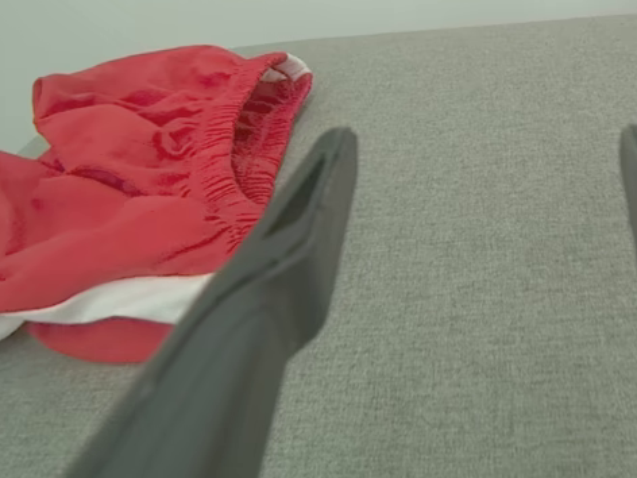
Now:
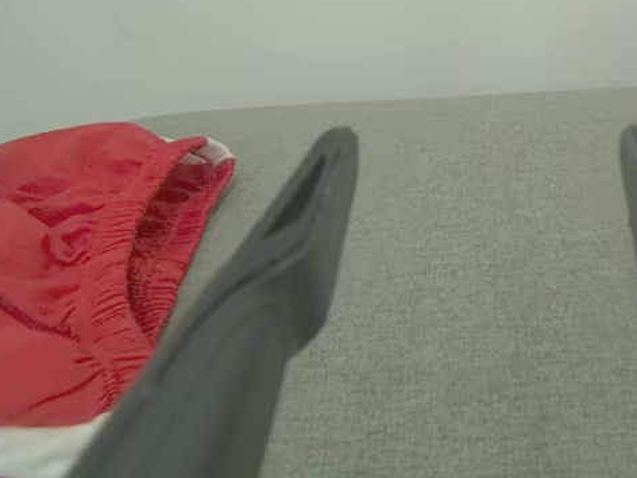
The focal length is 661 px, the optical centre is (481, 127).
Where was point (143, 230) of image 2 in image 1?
[237, 132]
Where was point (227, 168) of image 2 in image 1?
[305, 82]
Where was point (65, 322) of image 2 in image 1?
[186, 196]
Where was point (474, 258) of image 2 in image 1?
[543, 150]
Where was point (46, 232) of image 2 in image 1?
[156, 130]
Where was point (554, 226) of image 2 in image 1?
[616, 122]
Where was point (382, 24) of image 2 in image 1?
out of view
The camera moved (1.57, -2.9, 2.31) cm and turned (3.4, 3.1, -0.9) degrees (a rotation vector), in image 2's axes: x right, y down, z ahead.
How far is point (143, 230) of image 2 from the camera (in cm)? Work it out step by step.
Same point in image 1: (237, 132)
Lens distortion: small
Without the rotation = (237, 132) rotated by (-3.4, -3.1, 0.9) degrees = (195, 168)
Shift in y = 168 - 230 = -62 px
Pixels from centre = 168 - 127 = 41 px
Depth = (focal length × move down - pixels from centre × move ahead) / shift = (661 × (-2.9) - 41 × 2.31) / (-62) = (-1916.9 - 94.71) / (-62) = -2011.61 / (-62) = 32.4 cm
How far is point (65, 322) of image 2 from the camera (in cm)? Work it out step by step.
Same point in image 1: (186, 196)
Lens distortion: too large to triangulate
Depth by eye ≈ 25.1 cm
